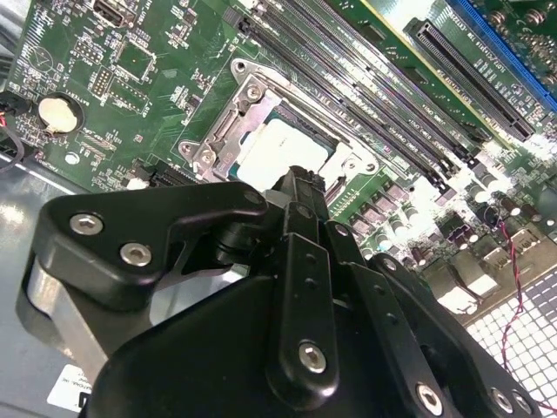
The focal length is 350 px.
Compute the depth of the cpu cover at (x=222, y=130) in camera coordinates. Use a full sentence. The camera sees the cpu cover at (x=222, y=130) at a depth of 18.9 cm.
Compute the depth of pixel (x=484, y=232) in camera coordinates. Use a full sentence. The camera sees pixel (x=484, y=232) at a depth of 23.3 cm.
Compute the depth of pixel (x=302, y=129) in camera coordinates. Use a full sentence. The camera sees pixel (x=302, y=129) at a depth of 19.1 cm.
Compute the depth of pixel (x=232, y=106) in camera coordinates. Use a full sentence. The camera sees pixel (x=232, y=106) at a depth of 18.3 cm.
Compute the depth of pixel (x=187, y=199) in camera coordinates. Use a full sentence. The camera sees pixel (x=187, y=199) at a depth of 9.4 cm.
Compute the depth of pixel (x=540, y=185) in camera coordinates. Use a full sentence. The camera sees pixel (x=540, y=185) at a depth of 21.4 cm.
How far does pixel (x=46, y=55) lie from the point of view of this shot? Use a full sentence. Pixel (x=46, y=55) appears at a camera distance of 17.5 cm.
